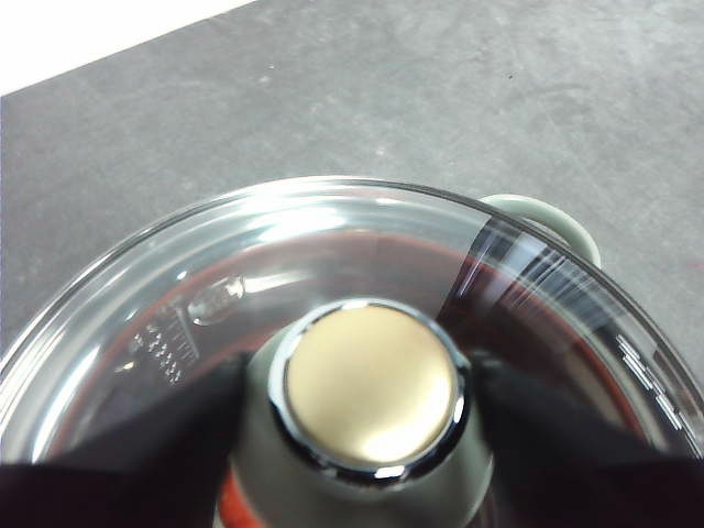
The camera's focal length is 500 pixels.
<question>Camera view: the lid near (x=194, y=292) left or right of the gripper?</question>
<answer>left</answer>
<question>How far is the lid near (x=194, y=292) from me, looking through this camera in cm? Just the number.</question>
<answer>21.0</answer>
